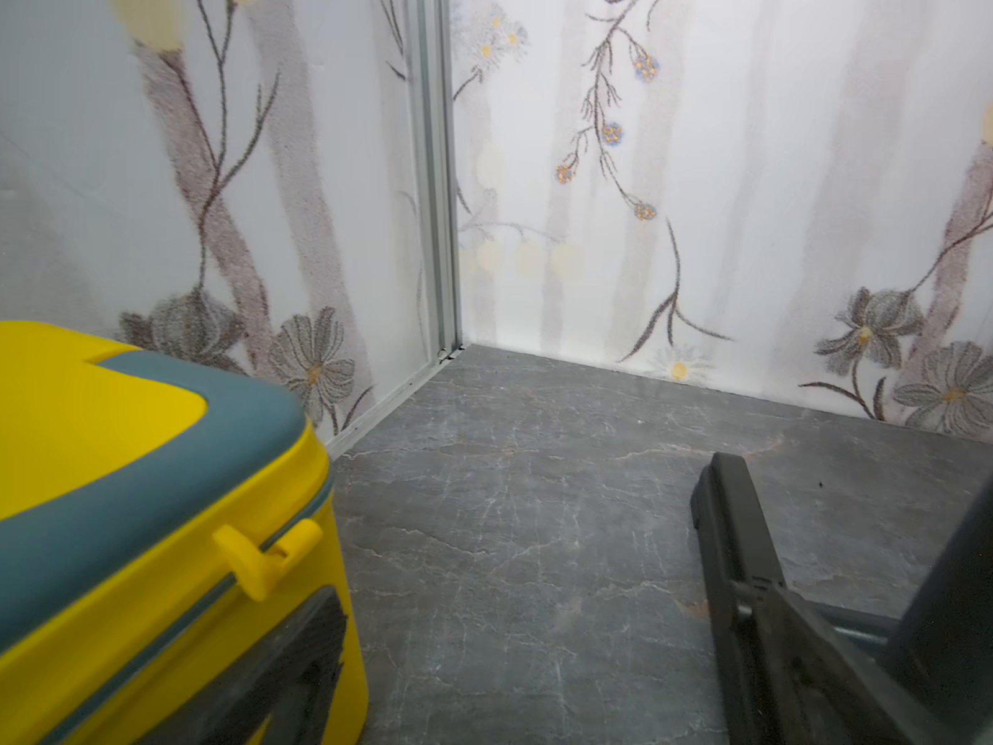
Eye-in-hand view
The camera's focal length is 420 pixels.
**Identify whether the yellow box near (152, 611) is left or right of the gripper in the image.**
Easy: left.

